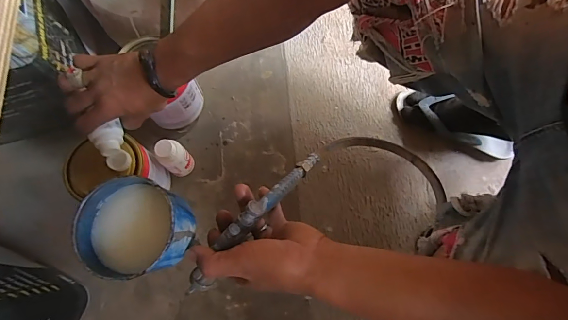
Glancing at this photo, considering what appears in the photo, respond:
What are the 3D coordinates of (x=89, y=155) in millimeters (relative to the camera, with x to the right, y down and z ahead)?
(-269, -6, 470)

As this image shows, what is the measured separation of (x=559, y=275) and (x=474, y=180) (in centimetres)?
42.3

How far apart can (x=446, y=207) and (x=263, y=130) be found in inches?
13.19

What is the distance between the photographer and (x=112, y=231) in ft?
0.940

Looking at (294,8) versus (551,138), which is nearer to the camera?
(294,8)

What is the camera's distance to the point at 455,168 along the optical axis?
2.247 ft

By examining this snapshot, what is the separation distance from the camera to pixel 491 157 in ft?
2.242

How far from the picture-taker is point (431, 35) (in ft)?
1.285

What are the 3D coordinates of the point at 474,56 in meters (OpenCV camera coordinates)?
(0.219, -0.119, 0.390)

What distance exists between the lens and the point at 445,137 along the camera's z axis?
0.677 meters

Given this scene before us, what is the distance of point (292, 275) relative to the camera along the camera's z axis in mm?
283

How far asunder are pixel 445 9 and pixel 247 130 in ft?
1.202

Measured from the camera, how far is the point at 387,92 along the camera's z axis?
27.79 inches

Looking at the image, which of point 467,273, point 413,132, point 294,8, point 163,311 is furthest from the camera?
point 413,132

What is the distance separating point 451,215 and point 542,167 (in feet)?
0.337

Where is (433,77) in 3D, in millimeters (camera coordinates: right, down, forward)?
(190, -105, 431)

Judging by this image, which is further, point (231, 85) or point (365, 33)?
point (231, 85)

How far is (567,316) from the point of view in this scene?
230mm

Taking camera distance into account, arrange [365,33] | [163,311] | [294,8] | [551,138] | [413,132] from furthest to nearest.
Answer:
[413,132] → [163,311] → [365,33] → [551,138] → [294,8]

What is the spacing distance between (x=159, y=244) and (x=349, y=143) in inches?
11.44

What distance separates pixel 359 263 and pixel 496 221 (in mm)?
169

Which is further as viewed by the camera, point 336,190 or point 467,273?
point 336,190

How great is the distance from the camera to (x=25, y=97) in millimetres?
519
